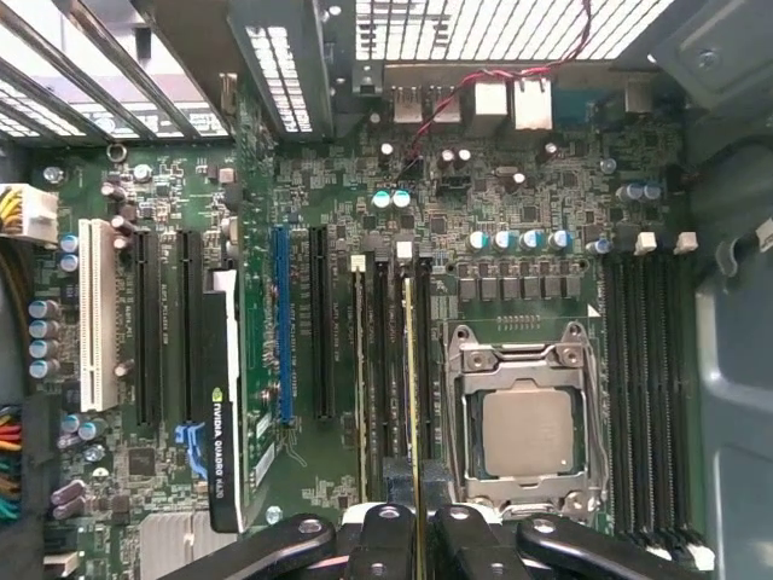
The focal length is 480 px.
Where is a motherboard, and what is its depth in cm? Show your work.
Position in the image: (353, 319)
Opposite edges: (57, 348), (688, 306)
Apparent span = √((688 − 57)² + (348 − 306)²) = 632 px
True span ≈ 30.5 cm
Depth = focal length × true span ÷ apparent span = 480 × 30.5 ÷ 632 = 23.2 cm
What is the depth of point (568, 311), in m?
0.236
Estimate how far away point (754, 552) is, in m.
0.211
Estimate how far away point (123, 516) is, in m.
0.220
